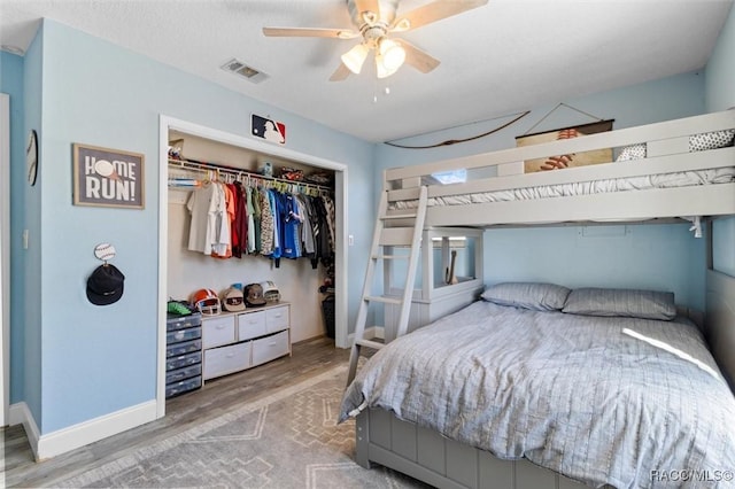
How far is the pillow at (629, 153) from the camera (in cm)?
183.1
